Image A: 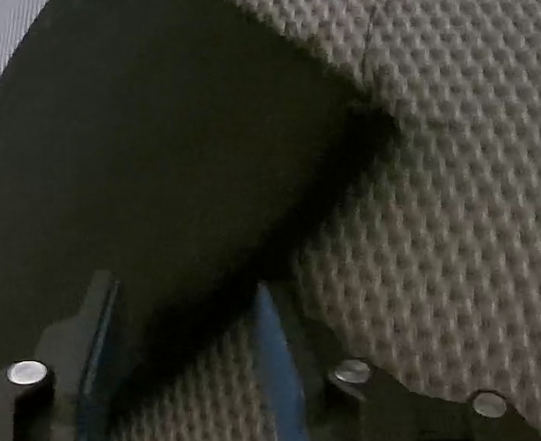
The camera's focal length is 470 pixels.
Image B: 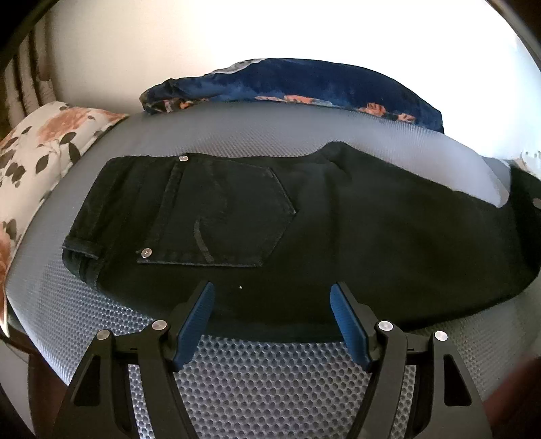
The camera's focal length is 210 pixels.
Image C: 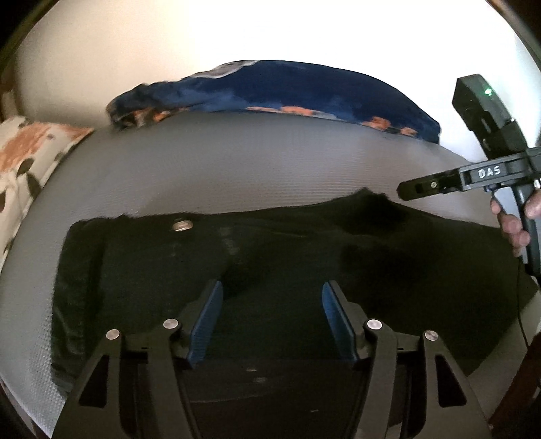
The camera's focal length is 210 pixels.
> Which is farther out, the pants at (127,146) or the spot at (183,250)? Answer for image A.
the pants at (127,146)
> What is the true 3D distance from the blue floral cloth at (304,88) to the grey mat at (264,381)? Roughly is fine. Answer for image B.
49 cm
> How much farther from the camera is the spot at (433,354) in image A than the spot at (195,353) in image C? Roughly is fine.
4 cm
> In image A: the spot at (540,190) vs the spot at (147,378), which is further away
the spot at (147,378)
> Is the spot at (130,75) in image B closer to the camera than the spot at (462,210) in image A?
no
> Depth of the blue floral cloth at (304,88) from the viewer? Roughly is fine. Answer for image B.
38 cm
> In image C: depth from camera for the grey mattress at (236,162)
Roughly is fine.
25 cm
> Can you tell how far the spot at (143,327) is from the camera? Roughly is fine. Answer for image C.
10 cm
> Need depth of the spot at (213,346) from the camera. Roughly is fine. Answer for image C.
11 cm
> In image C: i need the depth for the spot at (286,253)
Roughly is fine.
15 cm
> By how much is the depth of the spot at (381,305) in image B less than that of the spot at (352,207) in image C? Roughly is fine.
6 cm
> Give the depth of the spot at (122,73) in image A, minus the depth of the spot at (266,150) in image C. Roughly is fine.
-10 cm
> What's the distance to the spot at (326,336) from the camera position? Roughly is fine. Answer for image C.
12 cm
